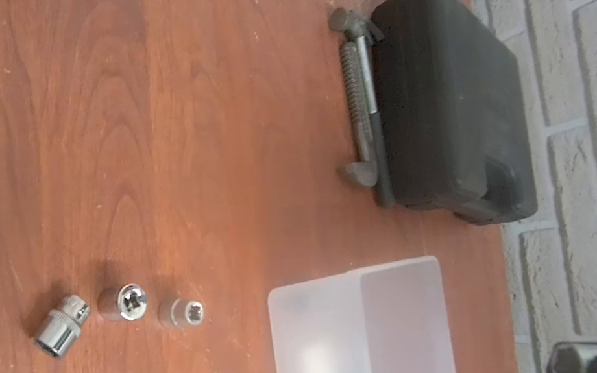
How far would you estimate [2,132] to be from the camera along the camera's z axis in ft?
0.585

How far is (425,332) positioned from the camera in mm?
336

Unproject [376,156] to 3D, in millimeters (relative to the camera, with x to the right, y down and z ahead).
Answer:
(64, -22, 440)

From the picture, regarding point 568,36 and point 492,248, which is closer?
point 492,248

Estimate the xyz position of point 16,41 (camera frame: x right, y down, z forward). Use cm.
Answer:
(-13.6, -6.7, 19.5)

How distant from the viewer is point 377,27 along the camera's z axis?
48.5cm

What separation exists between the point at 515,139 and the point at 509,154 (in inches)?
1.43

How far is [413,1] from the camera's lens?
467 mm

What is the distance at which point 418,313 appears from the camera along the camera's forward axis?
13.38 inches

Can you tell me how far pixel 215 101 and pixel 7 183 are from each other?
0.153 m

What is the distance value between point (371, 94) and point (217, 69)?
0.594ft

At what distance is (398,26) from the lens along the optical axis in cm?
47.1

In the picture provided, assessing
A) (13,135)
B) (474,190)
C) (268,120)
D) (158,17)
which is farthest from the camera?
(474,190)

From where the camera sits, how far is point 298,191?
1.154ft

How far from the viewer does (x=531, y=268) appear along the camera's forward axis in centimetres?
73.2

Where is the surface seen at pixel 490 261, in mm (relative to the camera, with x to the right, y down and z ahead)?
(243, 100, 666)

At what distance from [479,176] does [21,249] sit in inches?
15.45

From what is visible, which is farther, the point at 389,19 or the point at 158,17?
the point at 389,19

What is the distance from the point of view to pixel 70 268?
0.190 meters

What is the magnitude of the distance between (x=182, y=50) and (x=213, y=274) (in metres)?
0.135

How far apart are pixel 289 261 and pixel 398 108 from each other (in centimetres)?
19.7

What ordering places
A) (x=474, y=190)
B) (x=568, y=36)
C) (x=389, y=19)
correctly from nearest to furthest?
(x=474, y=190) → (x=389, y=19) → (x=568, y=36)

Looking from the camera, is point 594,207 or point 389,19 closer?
point 389,19
